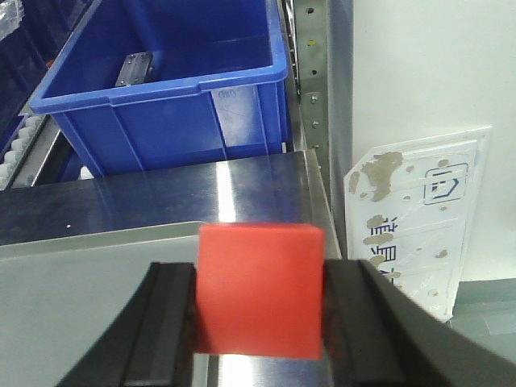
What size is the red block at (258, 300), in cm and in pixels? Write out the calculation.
True span ≈ 3.5 cm
Endpoints: (257, 355), (261, 223)
Span in pixels = sqrt((261 - 257)^2 + (355 - 223)^2) = 132 px
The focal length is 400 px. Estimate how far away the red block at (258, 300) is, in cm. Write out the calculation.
Distance = focal length * true span / span in pixels = 400 * 3.5 / 132 = 10.6 cm
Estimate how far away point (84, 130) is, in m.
0.562
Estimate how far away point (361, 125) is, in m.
0.803
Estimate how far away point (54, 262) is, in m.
0.471
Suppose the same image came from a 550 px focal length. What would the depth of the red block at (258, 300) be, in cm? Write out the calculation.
Distance = focal length * true span / span in pixels = 550 * 3.5 / 132 = 14.6 cm
